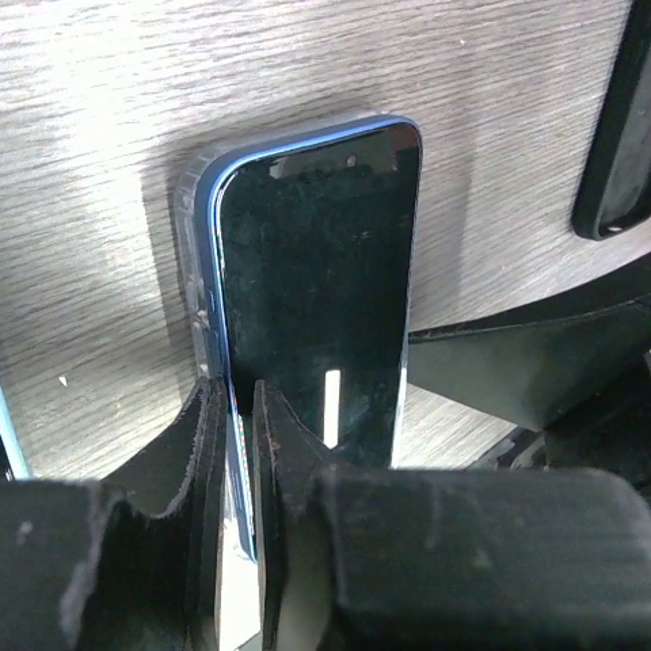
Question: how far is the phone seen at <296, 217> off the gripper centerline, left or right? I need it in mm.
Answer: right 15 millimetres

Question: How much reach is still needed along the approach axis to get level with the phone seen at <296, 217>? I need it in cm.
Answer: roughly 2.3 centimetres

